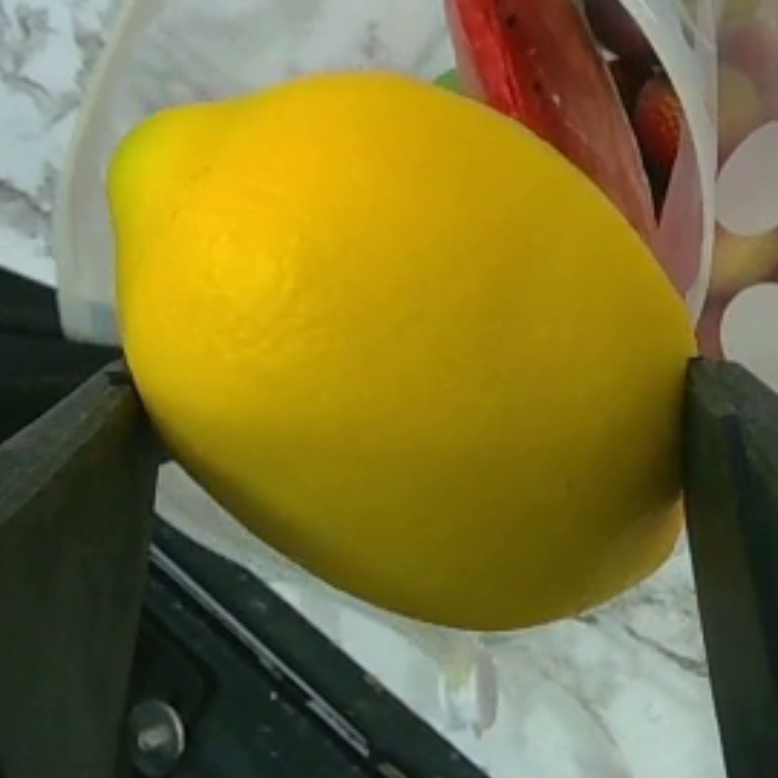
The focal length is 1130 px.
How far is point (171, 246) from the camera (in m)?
0.124
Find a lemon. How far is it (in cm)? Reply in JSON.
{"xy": [404, 341], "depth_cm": 11.9}
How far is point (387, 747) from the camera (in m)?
0.425
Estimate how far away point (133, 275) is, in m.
0.128
